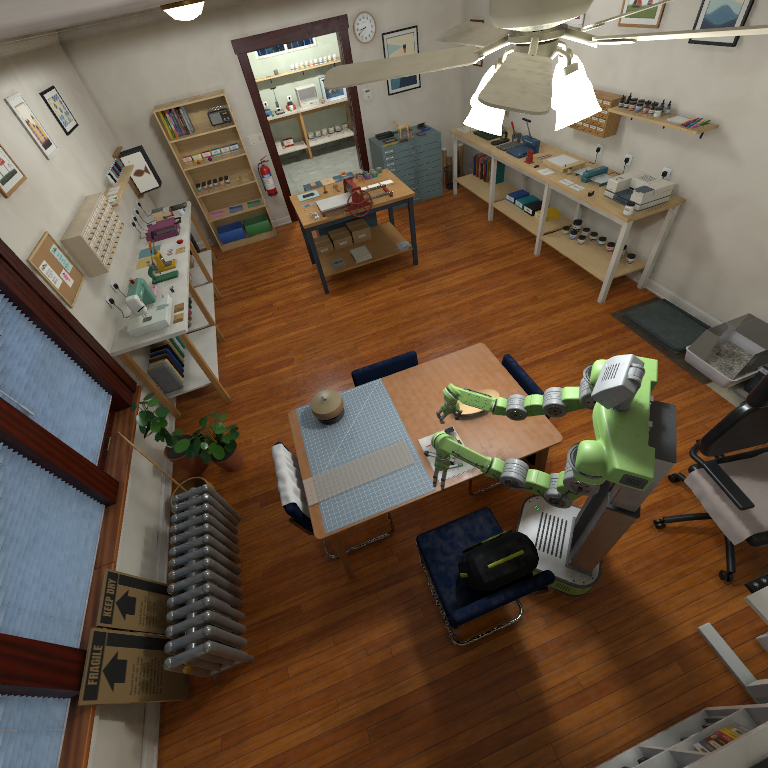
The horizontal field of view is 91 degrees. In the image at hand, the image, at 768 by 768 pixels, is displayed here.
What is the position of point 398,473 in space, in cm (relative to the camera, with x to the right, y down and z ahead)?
(7.7, 47.6, 200.8)

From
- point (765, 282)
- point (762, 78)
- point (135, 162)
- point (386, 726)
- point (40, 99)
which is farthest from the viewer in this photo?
point (135, 162)

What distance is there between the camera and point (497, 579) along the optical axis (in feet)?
4.98

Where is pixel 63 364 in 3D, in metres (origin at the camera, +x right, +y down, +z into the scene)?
(-2.015, -0.123, 2.375)

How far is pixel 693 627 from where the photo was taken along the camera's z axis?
2.00 m

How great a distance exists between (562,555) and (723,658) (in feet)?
2.77

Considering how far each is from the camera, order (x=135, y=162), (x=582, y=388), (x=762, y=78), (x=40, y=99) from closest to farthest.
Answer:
(x=582, y=388)
(x=762, y=78)
(x=40, y=99)
(x=135, y=162)

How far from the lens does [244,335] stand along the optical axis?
14.001ft

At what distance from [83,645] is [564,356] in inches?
147.91

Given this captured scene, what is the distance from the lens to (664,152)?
3.23m

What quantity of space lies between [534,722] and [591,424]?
1903mm

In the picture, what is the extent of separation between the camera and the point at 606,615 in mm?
2087

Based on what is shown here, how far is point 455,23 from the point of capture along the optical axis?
16.685 feet

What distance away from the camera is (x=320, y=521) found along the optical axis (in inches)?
74.62

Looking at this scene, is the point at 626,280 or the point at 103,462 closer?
the point at 103,462

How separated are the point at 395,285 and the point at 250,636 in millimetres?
3618

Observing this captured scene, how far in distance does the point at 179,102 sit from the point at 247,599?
5442 millimetres

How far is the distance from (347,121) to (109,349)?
7.83 meters

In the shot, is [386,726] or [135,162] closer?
[386,726]

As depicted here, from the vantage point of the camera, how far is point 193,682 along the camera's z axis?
84.76 inches

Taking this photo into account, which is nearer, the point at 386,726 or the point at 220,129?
the point at 386,726

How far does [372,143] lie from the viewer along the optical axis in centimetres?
554.3

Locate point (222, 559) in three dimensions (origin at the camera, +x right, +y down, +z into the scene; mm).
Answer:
(-959, 1042, 2243)
